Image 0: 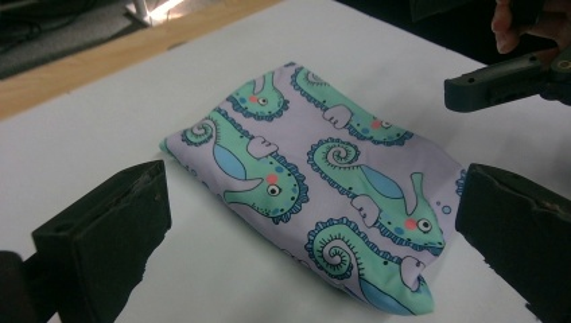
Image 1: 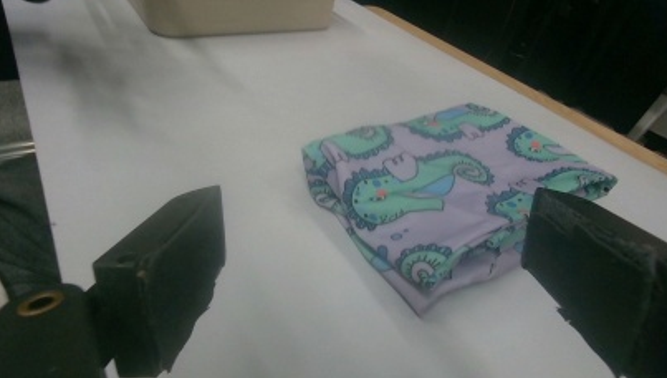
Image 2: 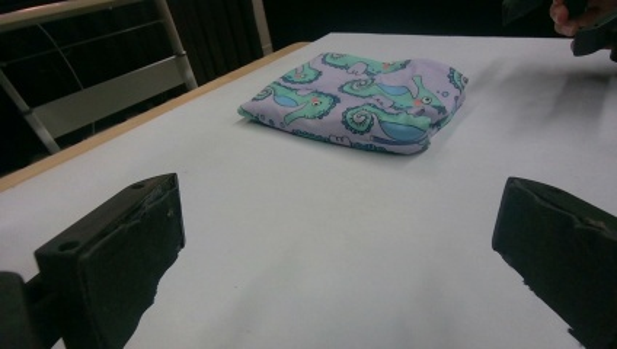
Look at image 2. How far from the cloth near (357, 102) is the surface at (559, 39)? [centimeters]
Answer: 37.0
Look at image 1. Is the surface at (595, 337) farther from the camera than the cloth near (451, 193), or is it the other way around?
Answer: cloth near (451, 193)
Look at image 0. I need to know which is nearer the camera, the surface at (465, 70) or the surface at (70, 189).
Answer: surface at (70, 189)
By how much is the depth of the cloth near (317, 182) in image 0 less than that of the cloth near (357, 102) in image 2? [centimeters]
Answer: 9.8
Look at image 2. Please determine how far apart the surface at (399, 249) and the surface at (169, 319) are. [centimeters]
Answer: 14.6
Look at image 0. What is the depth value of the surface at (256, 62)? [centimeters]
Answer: 35.6
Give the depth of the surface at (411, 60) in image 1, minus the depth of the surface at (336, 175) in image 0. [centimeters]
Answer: 26.7
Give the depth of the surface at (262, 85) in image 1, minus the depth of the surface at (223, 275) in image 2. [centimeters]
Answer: 16.2
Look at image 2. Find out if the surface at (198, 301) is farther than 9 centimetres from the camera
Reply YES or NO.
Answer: YES
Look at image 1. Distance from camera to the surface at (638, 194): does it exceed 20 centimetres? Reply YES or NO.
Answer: YES
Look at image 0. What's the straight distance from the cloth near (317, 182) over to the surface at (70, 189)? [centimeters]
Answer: 19.1
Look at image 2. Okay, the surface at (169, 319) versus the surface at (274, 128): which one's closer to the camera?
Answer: surface at (169, 319)
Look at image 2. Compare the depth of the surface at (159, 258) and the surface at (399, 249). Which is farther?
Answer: surface at (399, 249)
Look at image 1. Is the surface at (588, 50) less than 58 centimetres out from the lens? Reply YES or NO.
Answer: NO
